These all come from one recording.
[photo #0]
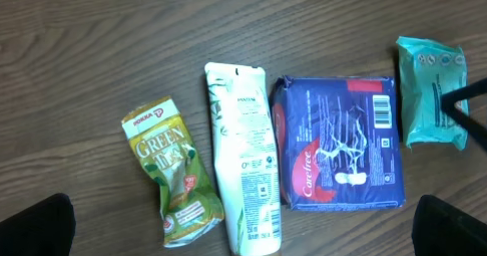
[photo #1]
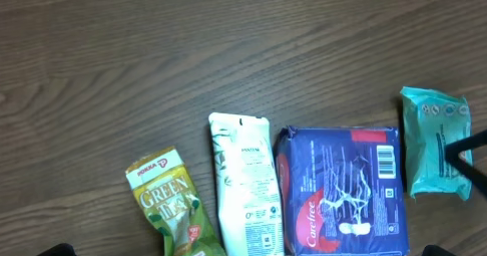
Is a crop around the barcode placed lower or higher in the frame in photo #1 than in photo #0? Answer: lower
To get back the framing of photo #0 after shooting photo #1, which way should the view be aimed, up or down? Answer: down
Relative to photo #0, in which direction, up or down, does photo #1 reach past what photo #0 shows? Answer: up
